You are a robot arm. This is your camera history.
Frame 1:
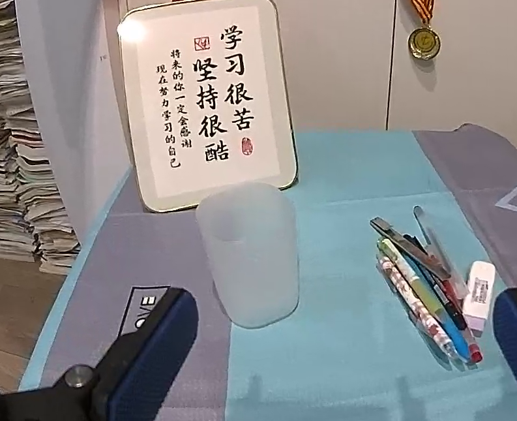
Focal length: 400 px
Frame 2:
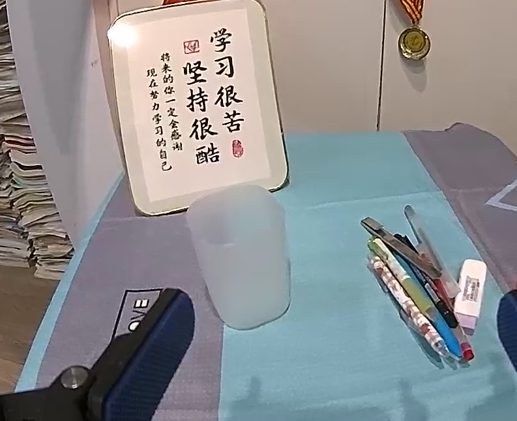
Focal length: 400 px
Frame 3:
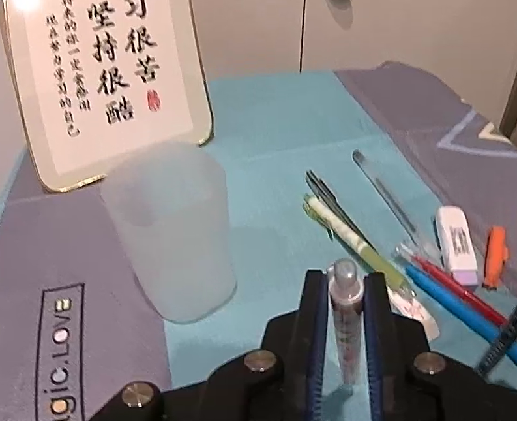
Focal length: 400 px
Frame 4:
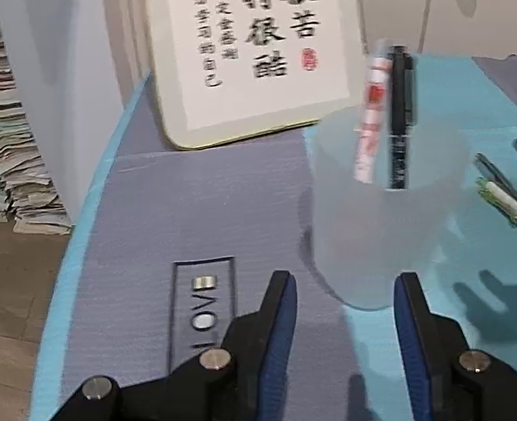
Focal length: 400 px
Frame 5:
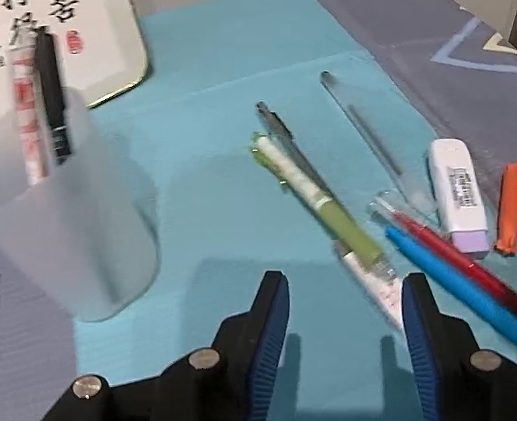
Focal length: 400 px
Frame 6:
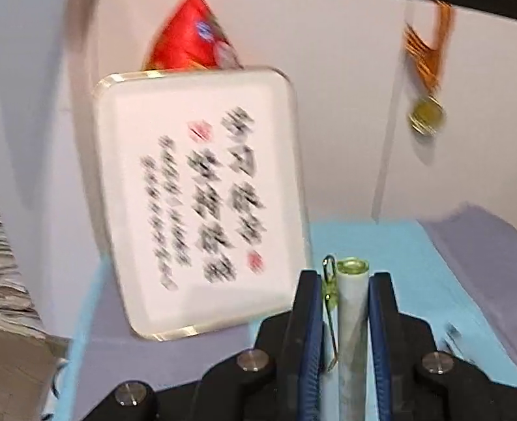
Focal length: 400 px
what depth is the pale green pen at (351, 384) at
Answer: approximately 12.3 cm
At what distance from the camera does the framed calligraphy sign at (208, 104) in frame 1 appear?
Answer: approximately 45.5 cm
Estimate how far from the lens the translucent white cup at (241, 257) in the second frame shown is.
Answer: approximately 28.0 cm
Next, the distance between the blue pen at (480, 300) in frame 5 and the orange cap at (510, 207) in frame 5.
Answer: approximately 6.6 cm
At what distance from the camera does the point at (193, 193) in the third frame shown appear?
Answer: approximately 25.9 cm
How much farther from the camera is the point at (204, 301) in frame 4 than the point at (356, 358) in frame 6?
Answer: 11.5 cm
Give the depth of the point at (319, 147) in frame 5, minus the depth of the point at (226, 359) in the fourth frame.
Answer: 17.2 cm
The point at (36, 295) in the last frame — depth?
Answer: approximately 82.3 cm
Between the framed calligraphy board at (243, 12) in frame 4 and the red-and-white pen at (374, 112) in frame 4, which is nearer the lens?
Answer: the red-and-white pen
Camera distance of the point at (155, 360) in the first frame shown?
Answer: approximately 9.4 cm
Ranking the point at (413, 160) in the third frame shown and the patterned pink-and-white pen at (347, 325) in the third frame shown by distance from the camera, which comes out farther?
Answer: the point at (413, 160) in the third frame shown
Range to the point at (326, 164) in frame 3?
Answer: approximately 38.6 cm
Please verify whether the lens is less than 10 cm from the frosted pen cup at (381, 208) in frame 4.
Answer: no
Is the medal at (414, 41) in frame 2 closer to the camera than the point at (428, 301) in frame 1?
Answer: no
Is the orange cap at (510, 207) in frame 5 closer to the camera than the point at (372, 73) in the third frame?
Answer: yes
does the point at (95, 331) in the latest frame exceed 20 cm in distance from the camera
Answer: yes
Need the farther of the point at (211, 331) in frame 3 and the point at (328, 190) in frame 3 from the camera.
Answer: the point at (328, 190) in frame 3
